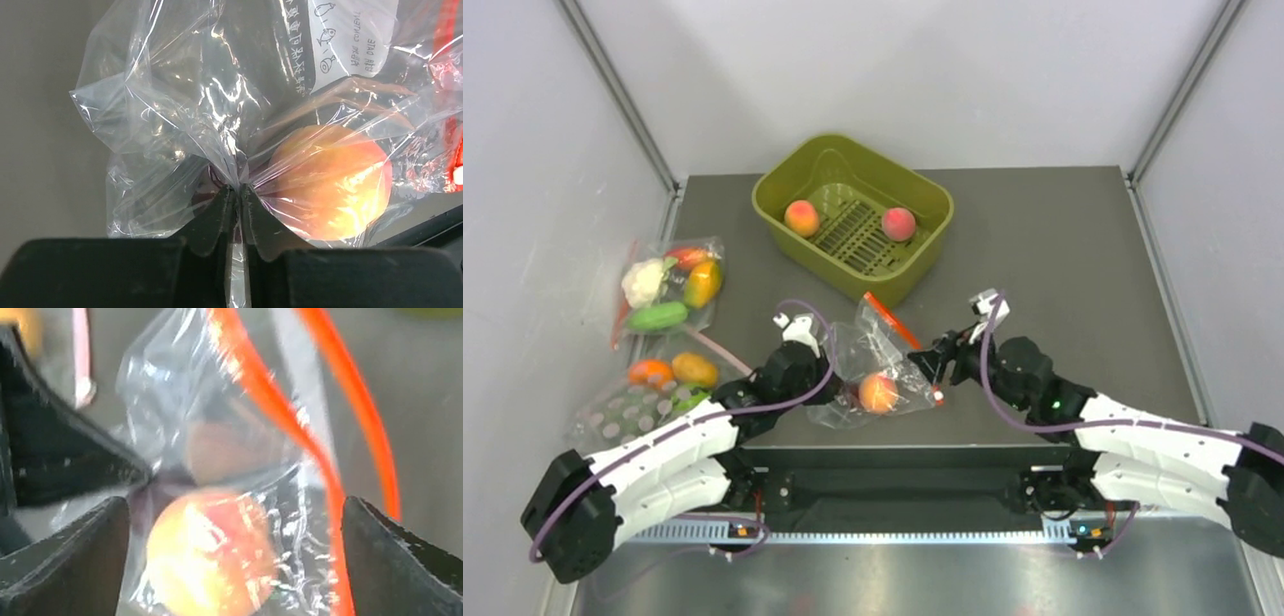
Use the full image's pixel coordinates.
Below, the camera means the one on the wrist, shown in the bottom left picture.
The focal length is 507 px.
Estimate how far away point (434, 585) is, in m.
0.084
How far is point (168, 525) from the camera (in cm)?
27.2
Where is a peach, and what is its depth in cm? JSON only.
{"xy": [209, 557], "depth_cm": 25.9}
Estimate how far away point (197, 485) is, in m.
0.338
